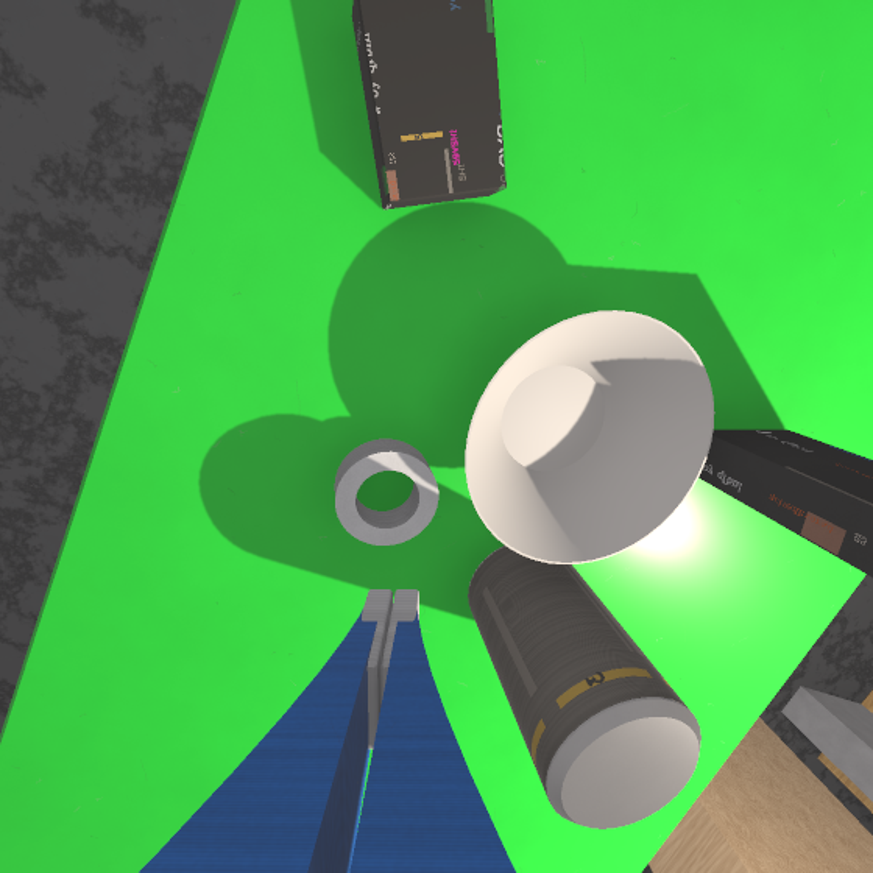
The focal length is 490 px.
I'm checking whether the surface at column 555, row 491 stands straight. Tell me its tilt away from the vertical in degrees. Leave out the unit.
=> 35
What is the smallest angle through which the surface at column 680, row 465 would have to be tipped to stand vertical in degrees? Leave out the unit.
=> 34
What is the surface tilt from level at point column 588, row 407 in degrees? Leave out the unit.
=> 0
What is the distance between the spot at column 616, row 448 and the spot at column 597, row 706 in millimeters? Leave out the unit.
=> 129
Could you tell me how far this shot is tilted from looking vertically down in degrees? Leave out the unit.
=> 22
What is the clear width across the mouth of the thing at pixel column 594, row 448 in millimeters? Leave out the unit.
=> 118
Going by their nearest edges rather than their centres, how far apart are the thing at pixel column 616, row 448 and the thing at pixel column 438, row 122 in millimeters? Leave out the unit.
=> 60
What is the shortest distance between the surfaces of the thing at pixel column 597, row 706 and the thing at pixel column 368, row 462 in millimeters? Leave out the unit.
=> 50
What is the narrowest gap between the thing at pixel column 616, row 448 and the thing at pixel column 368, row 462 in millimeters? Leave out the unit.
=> 27
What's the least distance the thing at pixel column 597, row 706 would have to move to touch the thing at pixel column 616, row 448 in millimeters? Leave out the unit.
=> 14
